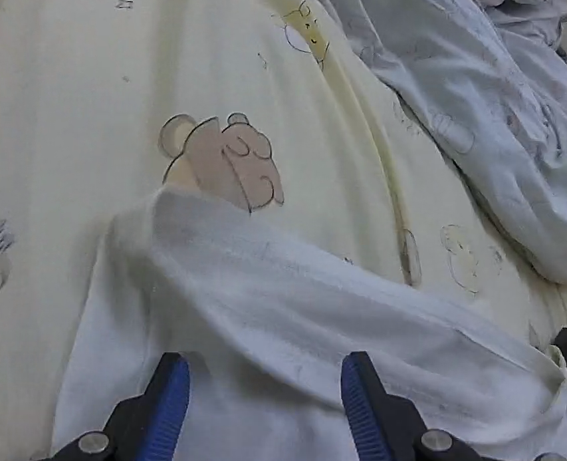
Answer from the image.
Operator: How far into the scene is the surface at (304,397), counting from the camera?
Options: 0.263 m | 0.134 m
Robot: 0.134 m
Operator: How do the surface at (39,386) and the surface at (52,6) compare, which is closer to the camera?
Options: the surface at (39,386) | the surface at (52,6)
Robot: the surface at (39,386)
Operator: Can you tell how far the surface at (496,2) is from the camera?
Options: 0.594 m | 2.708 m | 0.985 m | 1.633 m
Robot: 0.594 m
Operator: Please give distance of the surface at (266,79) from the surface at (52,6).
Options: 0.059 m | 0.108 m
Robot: 0.108 m
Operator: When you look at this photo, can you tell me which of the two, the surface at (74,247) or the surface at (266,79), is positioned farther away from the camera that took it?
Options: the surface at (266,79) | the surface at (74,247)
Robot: the surface at (266,79)
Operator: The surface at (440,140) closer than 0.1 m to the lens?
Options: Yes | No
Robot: No
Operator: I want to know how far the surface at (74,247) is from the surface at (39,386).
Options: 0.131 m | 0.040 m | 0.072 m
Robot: 0.040 m
